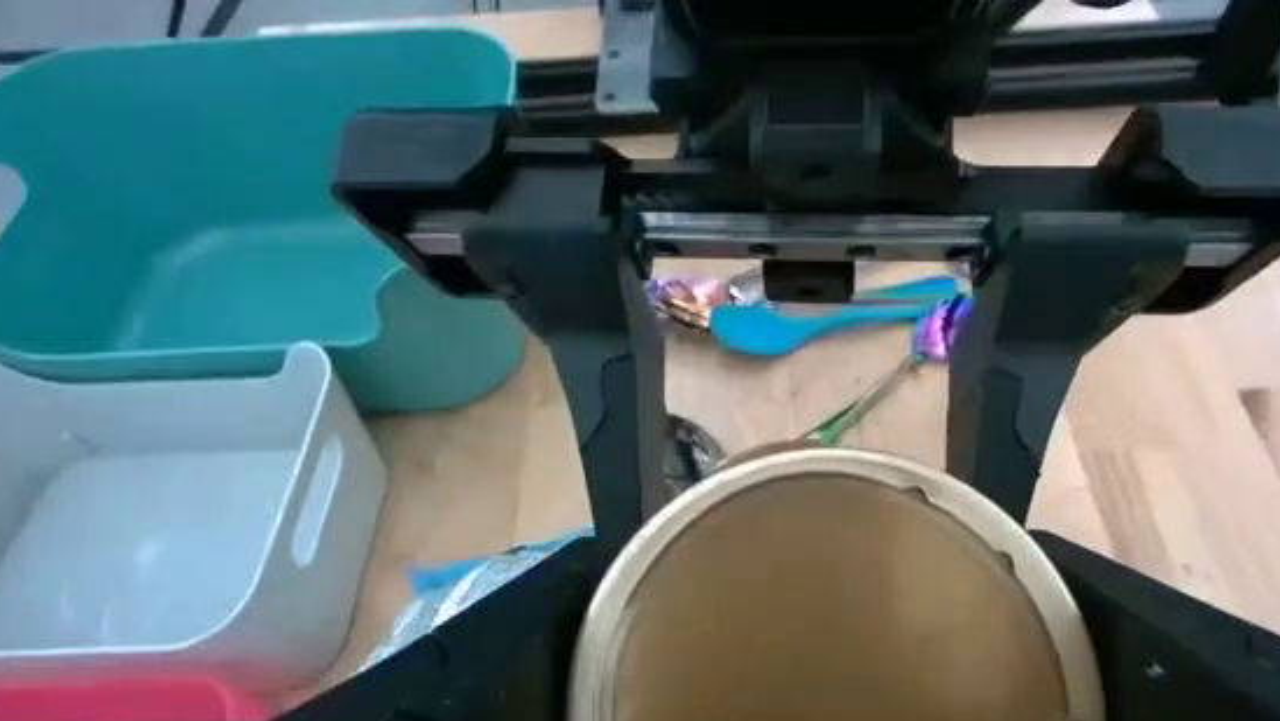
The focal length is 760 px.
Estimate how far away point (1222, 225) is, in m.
0.133
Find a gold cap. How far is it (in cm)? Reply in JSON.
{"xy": [828, 631], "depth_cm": 8.3}
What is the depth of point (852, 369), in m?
0.410
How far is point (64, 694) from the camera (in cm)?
26.9
